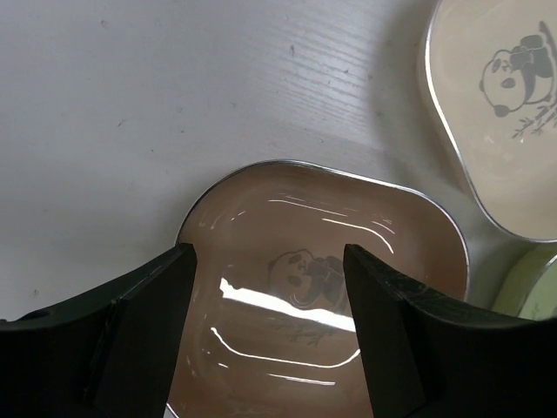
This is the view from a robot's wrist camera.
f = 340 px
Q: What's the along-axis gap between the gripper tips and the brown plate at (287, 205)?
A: 3.0 cm
